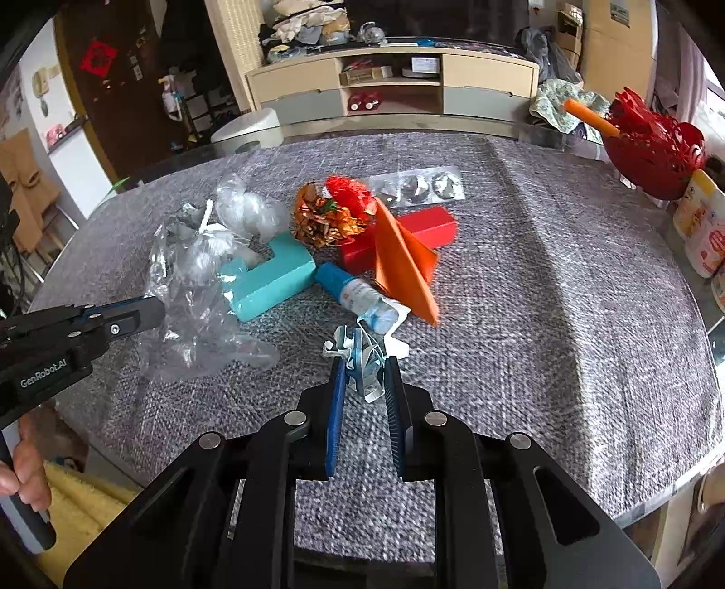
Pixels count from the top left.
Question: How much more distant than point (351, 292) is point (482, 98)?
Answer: 84.5 centimeters

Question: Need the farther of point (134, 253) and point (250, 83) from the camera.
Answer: Point (250, 83)

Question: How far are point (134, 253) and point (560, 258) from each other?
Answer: 41.2 centimeters

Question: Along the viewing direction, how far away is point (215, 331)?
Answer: 16.0 centimeters

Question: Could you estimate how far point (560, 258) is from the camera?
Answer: 16.0 centimeters

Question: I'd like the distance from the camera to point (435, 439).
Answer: 7.1 centimeters

